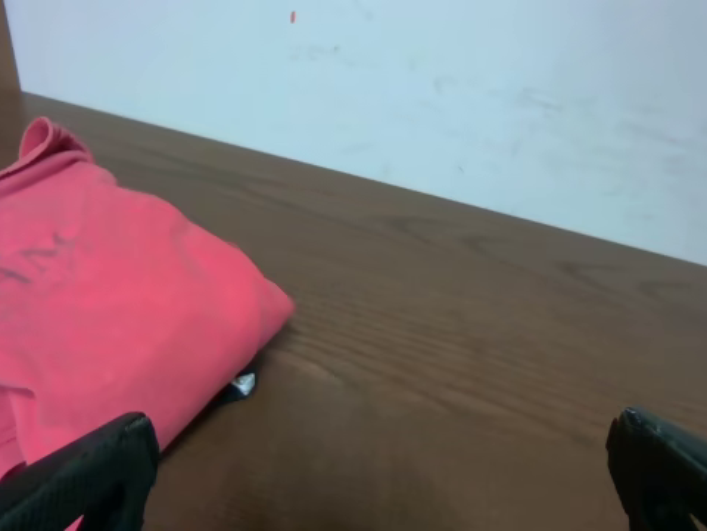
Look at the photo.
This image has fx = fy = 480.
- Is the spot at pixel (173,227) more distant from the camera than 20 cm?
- yes
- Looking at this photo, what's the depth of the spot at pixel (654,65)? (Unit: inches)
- 19.5 in
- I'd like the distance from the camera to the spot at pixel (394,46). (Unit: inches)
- 21.2 in
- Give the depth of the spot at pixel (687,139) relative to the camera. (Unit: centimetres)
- 52.6 cm
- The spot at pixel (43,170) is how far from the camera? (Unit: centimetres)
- 30.1 cm
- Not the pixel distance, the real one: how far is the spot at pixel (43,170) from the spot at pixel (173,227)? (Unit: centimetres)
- 8.7 cm
